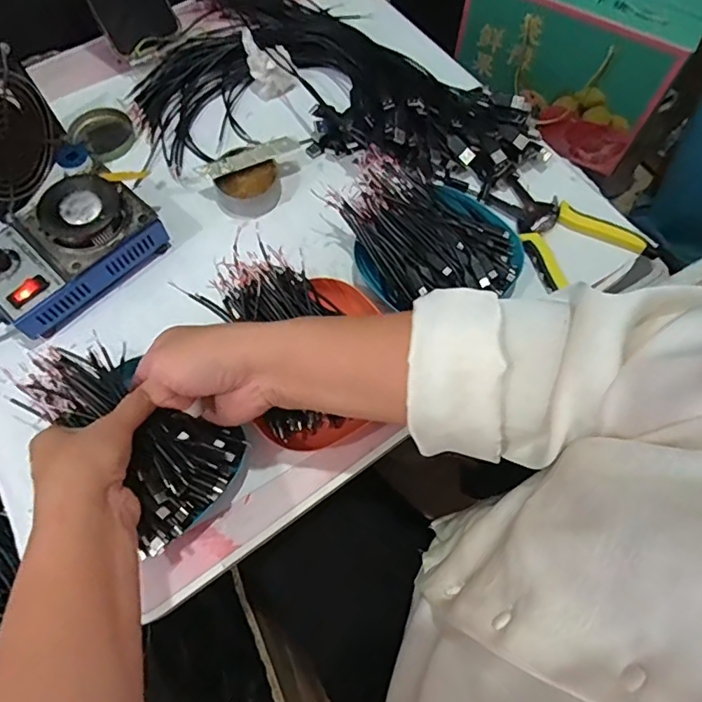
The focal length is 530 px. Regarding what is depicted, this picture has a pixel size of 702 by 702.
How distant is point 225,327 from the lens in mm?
339

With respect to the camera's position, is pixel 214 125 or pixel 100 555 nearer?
pixel 100 555

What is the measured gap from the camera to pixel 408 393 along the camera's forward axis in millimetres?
323

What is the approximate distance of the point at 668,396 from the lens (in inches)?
9.87

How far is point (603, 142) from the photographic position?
2.838 ft

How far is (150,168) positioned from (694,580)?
562mm

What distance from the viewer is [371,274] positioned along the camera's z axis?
48.3 centimetres

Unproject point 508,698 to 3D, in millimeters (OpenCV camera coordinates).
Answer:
(68, 149, 225)

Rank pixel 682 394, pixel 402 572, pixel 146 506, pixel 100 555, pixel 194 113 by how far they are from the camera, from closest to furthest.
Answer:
pixel 682 394 → pixel 100 555 → pixel 146 506 → pixel 402 572 → pixel 194 113

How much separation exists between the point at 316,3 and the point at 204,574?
632mm

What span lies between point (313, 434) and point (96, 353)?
0.589ft

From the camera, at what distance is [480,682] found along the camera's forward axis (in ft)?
0.787

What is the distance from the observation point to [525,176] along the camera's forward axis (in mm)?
546

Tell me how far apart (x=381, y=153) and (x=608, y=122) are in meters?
0.515

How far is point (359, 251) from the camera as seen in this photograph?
48.8cm

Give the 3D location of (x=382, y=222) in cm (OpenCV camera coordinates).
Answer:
(2.9, -11.7, 48.0)

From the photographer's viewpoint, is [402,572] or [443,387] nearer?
[443,387]

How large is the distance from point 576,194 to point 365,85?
253 millimetres

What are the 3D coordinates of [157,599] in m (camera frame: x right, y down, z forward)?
(-0.141, 0.182, 0.393)

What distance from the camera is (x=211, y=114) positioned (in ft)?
1.912

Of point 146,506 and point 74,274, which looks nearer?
point 146,506

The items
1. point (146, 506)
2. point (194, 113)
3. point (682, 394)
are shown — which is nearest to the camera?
point (682, 394)

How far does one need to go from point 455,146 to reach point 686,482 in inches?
15.96
